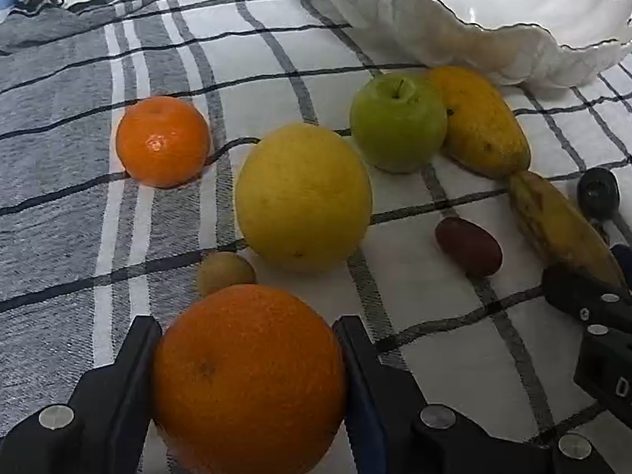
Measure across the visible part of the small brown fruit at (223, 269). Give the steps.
Actual size: about 2.1 cm
Opposite edges: (196, 277), (249, 263)
Size in pixels = sqrt((249 - 196)^2 + (277 - 263)^2) = 55 px
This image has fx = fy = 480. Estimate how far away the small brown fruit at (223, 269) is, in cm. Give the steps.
Distance = focal length * actual size / size in pixels = 480 * 2.1 / 55 = 18.3 cm
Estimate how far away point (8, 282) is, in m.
0.195
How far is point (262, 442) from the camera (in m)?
0.084
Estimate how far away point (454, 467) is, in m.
0.060
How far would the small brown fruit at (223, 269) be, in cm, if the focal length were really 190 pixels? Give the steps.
Distance = focal length * actual size / size in pixels = 190 * 2.1 / 55 = 7.3 cm
